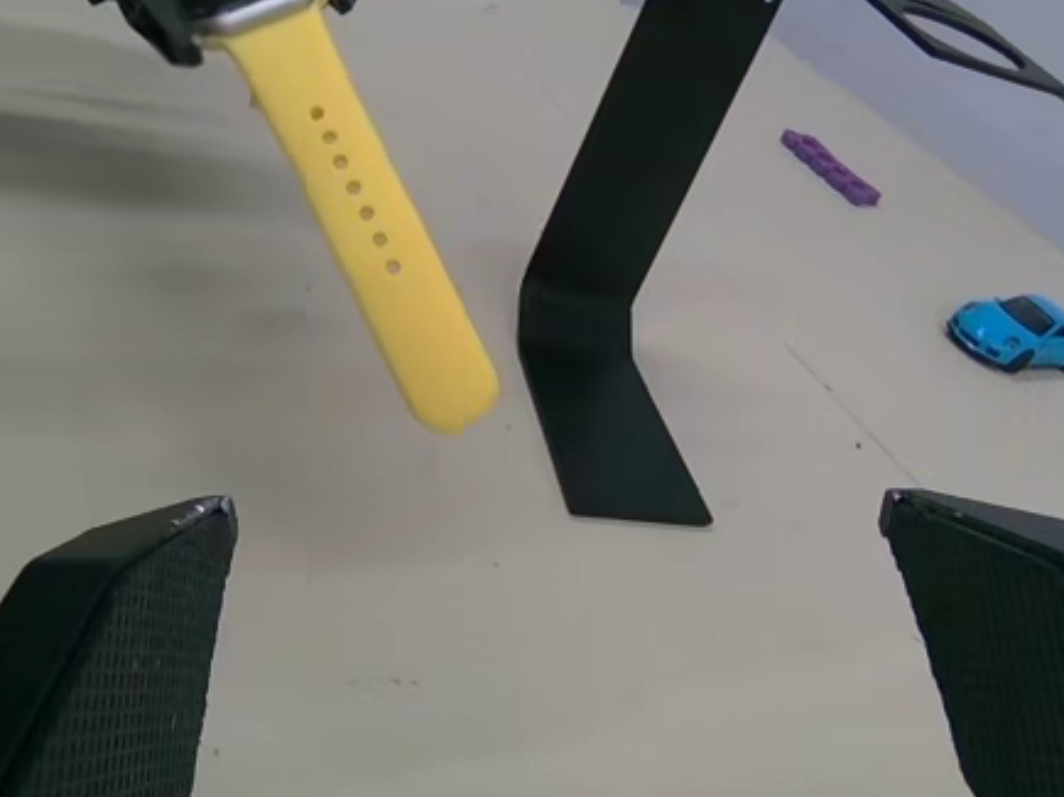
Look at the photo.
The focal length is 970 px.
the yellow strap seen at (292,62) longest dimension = 4.0 in
